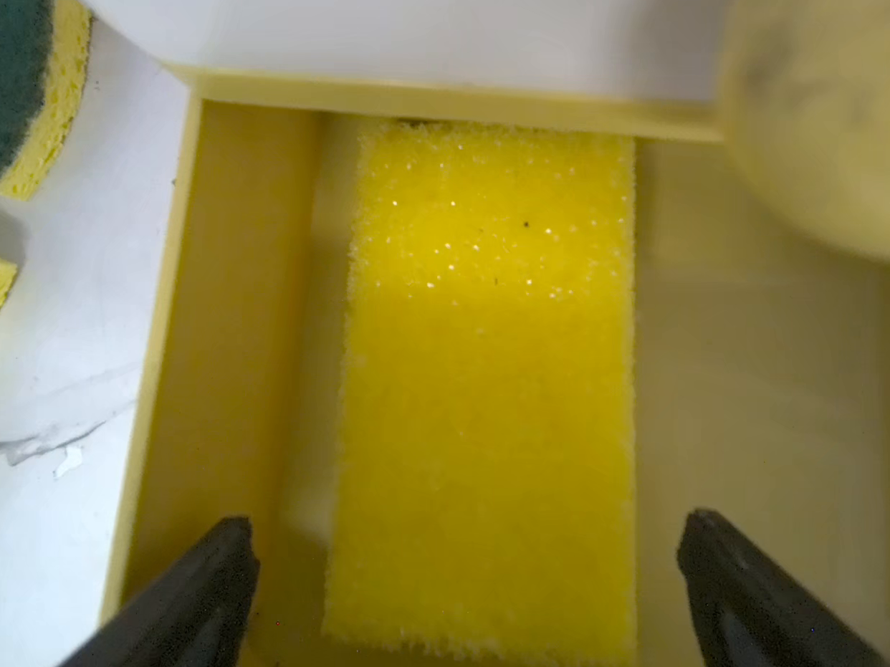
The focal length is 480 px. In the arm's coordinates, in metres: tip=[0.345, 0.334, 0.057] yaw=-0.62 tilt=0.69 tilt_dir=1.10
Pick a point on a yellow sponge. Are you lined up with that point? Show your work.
Yellow sponge: at (491, 382)
Where the gripper would land if lowered vertically: (473, 522)
Gap right in the picture ≈ 0.004 m
Gap up in the picture ≈ 0.029 m
Picture right, in the arm's axes = (cos(yaw), sin(yaw)) = (cos(-0.62), sin(-0.62)) = (0.814, -0.581)
Picture up, in the arm's axes = (-sin(yaw), cos(yaw)) = (0.581, 0.814)
Move = gap right · picture right + gap up · picture up = 0.004 · (0.814, -0.581) + 0.029 · (0.581, 0.814) = (0.020, 0.021) m
New position = tip + move = (0.345, 0.334) + (0.020, 0.021) = (0.365, 0.355) m
Length of the move = √(0.020² + 0.021²) = 0.029 m
Lined up (within 0.02 m)? 0.029 ≥ 0.02, so no
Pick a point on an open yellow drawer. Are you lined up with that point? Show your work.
Open yellow drawer: at (223, 292)
Where the gripper would land if lowered vertically: (473, 522)
Gap right in the picture ≈ -0.053 m
Gap up in the picture ≈ 0.046 m
Picture right, in the arm's axes = (cos(yaw), sin(yaw)) = (cos(-0.62), sin(-0.62)) = (0.814, -0.581)
Picture up, in the arm's axes = (-sin(yaw), cos(yaw)) = (0.581, 0.814)
Move = gap right · picture right + gap up · picture up = -0.053 · (0.814, -0.581) + 0.046 · (0.581, 0.814) = (-0.016, 0.068) m
New position = tip + move = (0.345, 0.334) + (-0.016, 0.068) = (0.329, 0.402) m
Length of the move = √((-0.016)² + 0.068²) = 0.070 m
Lined up (within 0.02 m)? 0.070 ≥ 0.02, so no
